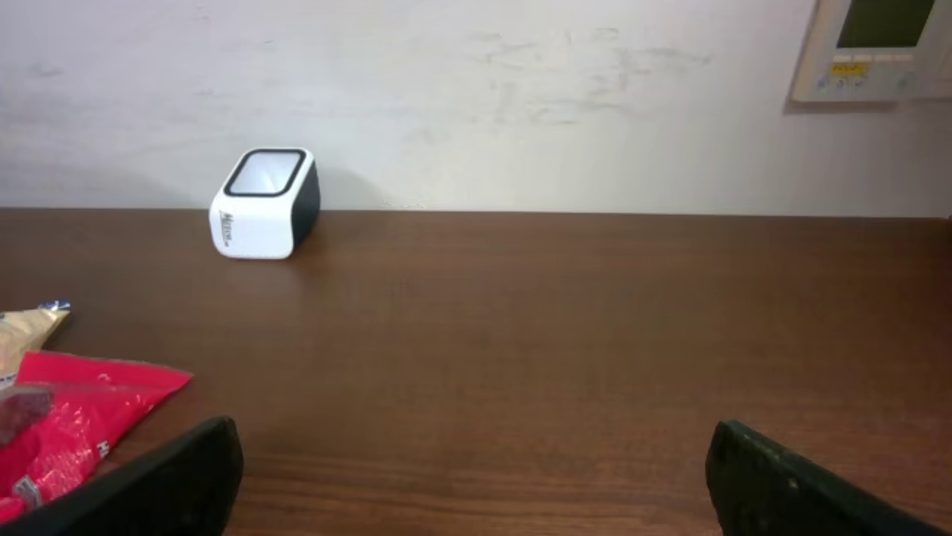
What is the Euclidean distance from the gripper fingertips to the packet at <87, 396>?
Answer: 321 mm from the fingertips.
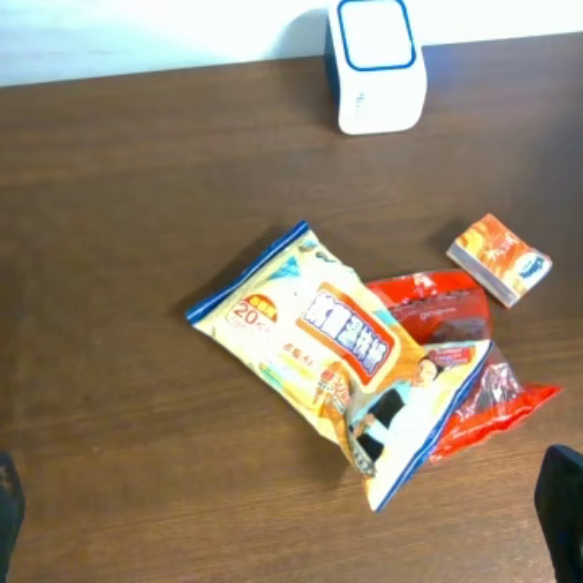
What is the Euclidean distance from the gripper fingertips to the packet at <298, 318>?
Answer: 310 mm from the fingertips.
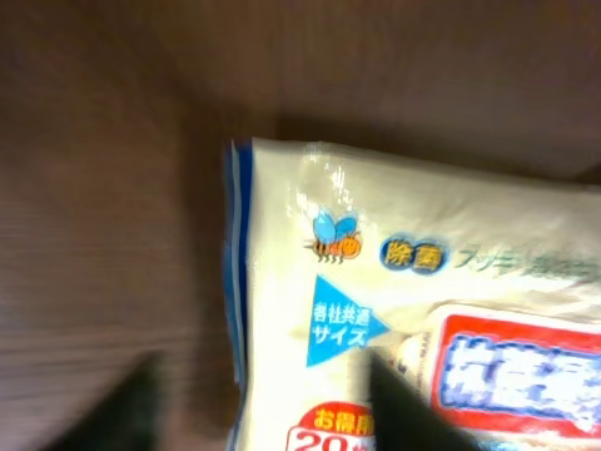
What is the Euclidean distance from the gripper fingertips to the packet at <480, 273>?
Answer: 82 mm from the fingertips.
